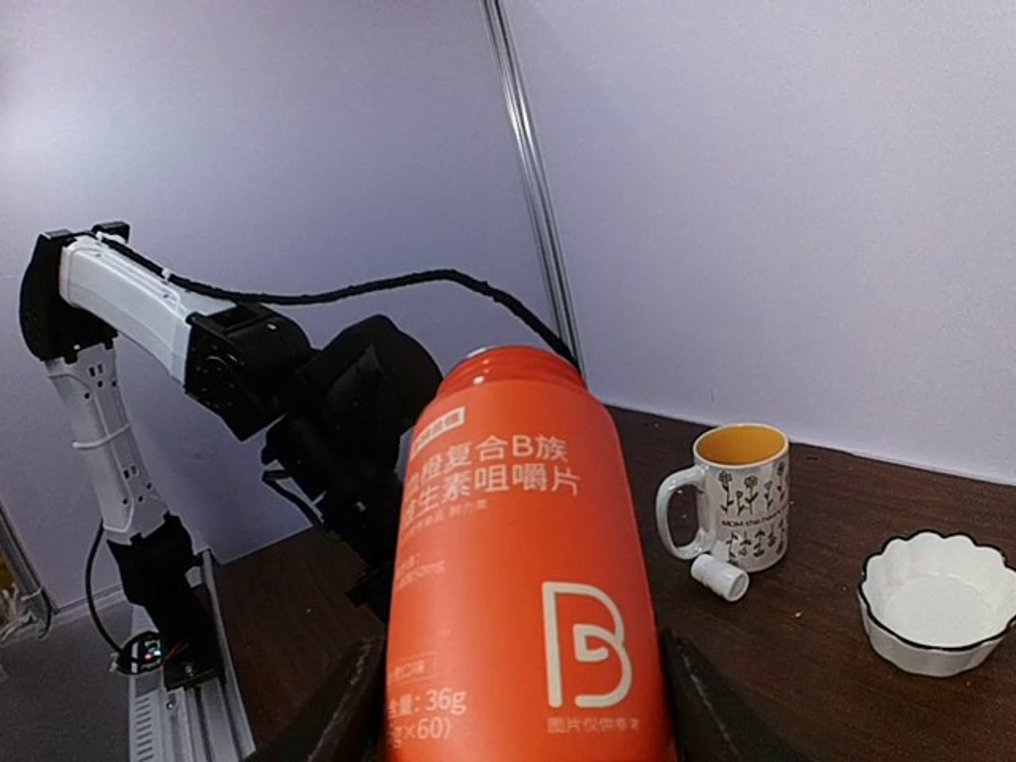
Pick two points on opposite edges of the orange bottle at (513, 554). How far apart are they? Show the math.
Physical size ≈ 4.6 cm
Endpoints: (397, 554), (640, 554)
Apparent size = 640 - 397 = 243 px
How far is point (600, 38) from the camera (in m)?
0.722
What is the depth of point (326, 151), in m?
0.738
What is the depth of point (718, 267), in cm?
71.3
